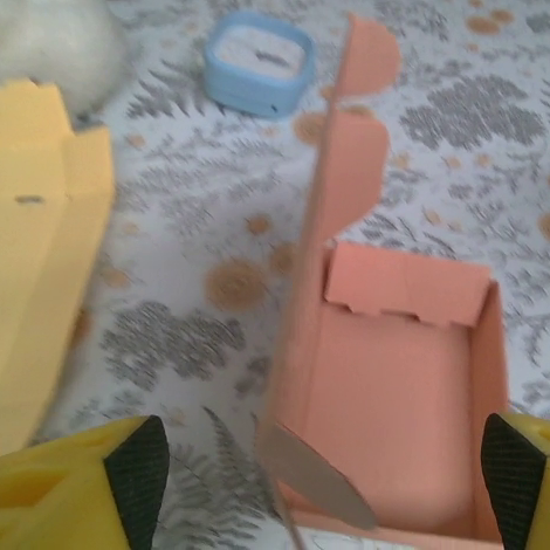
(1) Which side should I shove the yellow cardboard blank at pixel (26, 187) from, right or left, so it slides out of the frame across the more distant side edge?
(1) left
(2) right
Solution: (1) left
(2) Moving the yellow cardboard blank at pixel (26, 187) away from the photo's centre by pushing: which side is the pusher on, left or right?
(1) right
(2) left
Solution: (1) right
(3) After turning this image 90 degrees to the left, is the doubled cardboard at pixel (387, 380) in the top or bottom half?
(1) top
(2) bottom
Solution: (1) top
